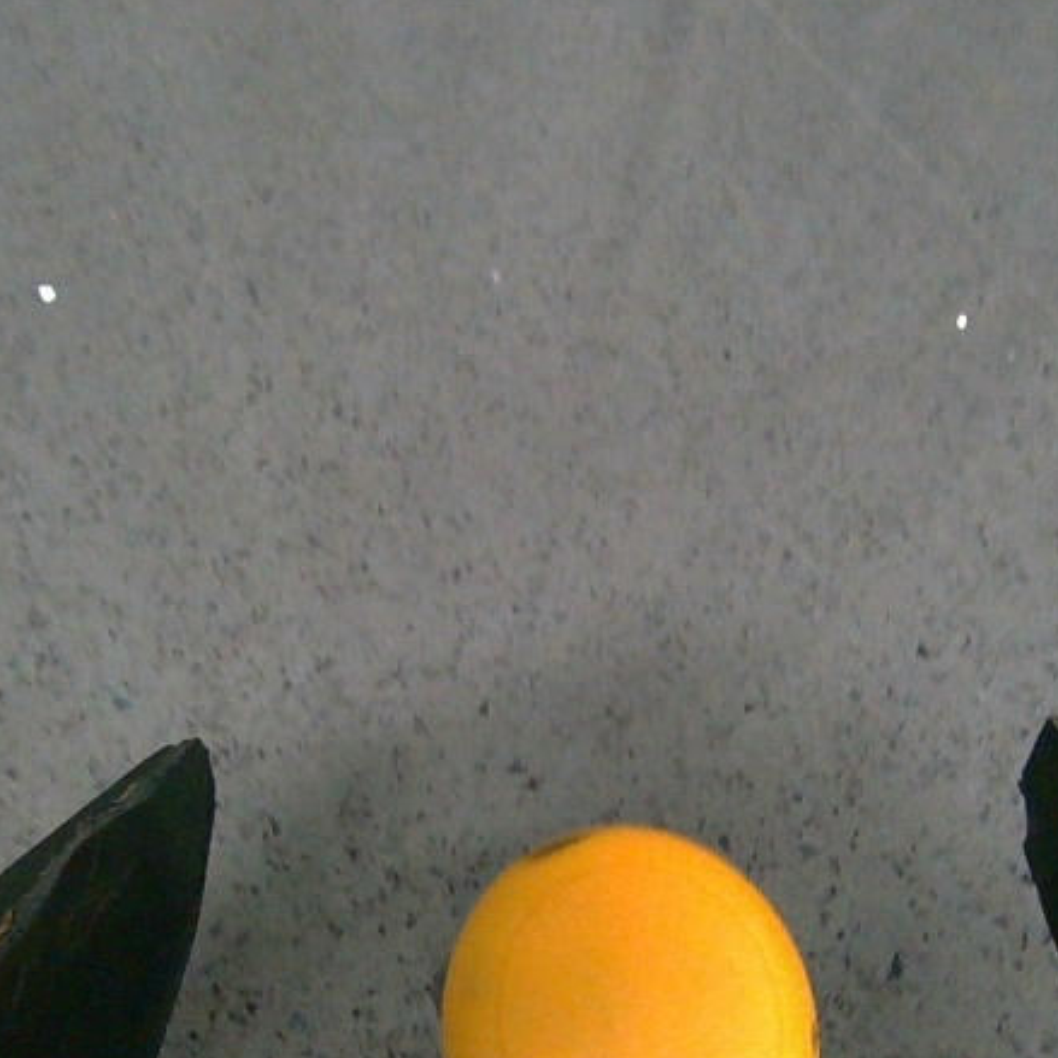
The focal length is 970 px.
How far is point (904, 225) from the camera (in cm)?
30.4
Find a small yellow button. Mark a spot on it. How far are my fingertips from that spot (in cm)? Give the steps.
Where the fingertips would meet: at (596, 763), depth ≈ 10.2 cm
Small yellow button: at (630, 974), depth ≈ 9.0 cm
Ahead = object depth - fingertip depth = 9.0 - 10.2 = -1.2 cm
Right of the fingertips ≈ 0.2 cm
Down from the fingertips ≈ 1.8 cm
Total distance = sqrt(ahead^2 + right^2 + down^2) = sqrt((-1.2)^2 + 0.2^2 + 1.8^2) = 2.2 cm
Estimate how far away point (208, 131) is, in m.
0.291
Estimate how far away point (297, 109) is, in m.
0.304
